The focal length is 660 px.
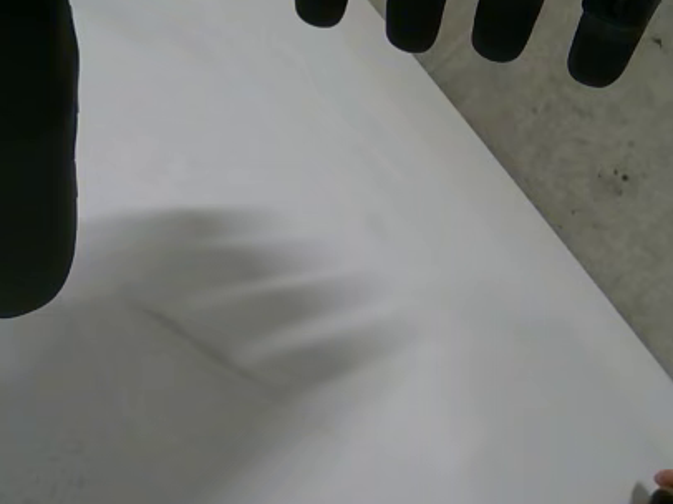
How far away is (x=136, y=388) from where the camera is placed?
0.170 metres

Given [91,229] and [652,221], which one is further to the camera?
[652,221]

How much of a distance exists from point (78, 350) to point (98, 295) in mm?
21

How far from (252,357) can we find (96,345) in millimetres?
56

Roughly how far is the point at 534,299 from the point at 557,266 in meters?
0.120

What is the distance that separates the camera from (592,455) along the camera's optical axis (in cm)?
35.3

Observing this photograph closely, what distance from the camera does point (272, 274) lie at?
9.82 inches

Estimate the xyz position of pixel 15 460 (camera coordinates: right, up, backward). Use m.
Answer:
(-0.070, -0.045, -0.135)

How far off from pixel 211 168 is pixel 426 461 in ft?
0.470

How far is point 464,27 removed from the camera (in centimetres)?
67.6

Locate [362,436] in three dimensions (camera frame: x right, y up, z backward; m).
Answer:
(0.009, -0.064, -0.226)

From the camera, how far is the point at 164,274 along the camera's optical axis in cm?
20.8

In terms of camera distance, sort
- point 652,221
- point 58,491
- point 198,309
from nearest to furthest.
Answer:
point 58,491 < point 198,309 < point 652,221

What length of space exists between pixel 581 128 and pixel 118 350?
1.808ft

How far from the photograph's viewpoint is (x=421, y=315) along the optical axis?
1.032ft

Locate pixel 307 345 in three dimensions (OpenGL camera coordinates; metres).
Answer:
(-0.011, -0.034, -0.236)

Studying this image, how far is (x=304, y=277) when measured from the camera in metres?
0.265

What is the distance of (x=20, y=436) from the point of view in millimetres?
139

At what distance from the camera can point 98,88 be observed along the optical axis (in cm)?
24.9

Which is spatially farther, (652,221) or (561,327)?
(652,221)

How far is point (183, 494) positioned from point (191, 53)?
0.755 feet

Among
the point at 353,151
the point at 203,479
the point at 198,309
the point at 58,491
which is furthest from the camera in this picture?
the point at 353,151

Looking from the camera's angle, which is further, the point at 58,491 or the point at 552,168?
the point at 552,168
